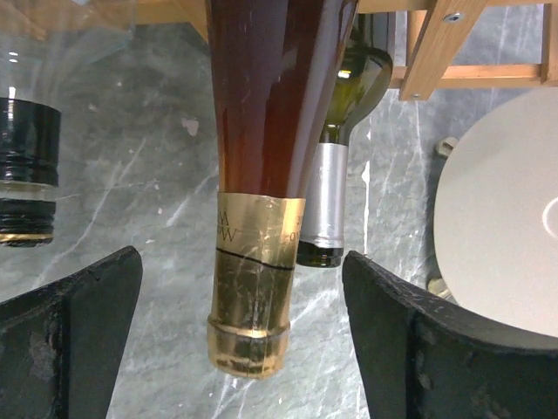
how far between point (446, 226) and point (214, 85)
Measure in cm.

33 cm

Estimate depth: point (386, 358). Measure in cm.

10 cm

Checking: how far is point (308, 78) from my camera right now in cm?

12 cm

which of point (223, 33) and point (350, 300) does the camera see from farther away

Point (350, 300)

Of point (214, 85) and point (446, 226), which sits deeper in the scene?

Point (446, 226)

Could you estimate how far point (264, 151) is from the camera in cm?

12 cm

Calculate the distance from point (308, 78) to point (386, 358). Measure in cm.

8 cm

